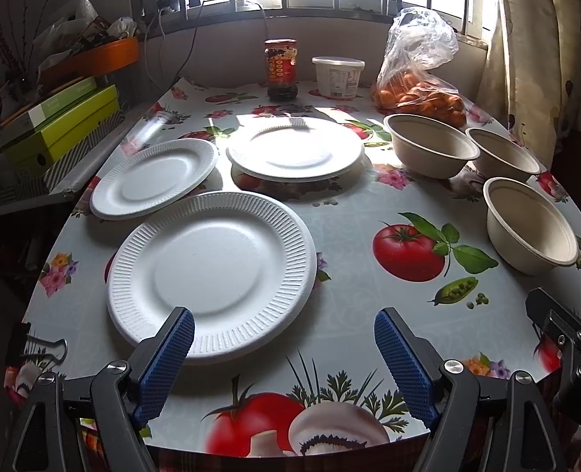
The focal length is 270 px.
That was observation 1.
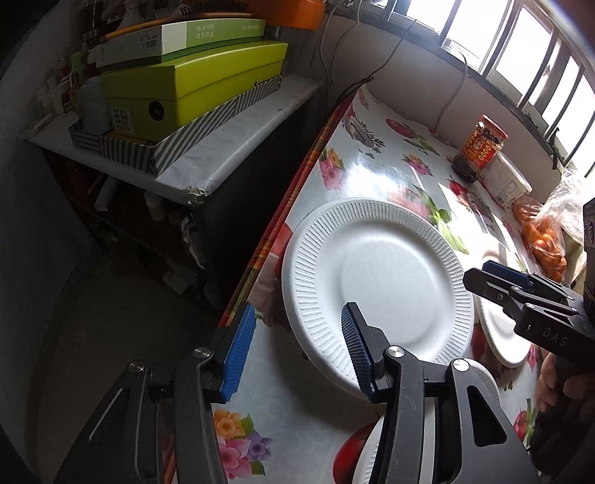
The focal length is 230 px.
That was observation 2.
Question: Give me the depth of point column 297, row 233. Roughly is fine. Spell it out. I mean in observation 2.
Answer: one hundred sixty-eight millimetres

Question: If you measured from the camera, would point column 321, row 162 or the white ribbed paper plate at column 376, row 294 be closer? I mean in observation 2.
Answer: the white ribbed paper plate at column 376, row 294

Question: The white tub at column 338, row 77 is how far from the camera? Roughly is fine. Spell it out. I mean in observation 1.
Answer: five hundred eight millimetres

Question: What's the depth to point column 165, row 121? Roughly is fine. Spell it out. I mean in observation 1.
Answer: four hundred seventy millimetres

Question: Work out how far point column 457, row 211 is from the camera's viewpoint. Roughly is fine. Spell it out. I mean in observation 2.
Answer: two hundred seventy millimetres

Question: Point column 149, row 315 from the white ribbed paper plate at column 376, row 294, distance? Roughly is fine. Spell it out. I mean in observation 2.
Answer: eight hundred twelve millimetres

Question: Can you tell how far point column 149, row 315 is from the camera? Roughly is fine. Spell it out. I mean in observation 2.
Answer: six hundred eighty-four millimetres

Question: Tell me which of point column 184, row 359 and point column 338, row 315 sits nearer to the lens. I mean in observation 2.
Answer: point column 184, row 359

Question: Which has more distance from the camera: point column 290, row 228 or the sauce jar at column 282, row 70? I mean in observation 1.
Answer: the sauce jar at column 282, row 70

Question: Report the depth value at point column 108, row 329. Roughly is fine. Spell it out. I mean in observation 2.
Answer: six hundred eight millimetres

